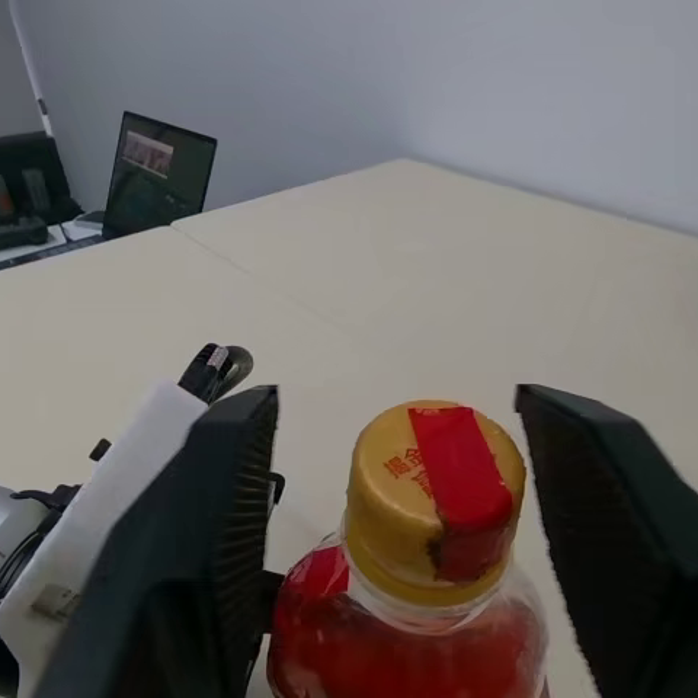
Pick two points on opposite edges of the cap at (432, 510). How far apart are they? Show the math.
Real span ≈ 3.1 cm
Endpoints: (419, 604), (449, 401)
Span in the image = √((449 - 419)² + (604 - 401)²) = 205 px
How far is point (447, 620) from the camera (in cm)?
9.0
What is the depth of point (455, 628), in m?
0.093
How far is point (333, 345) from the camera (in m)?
0.438
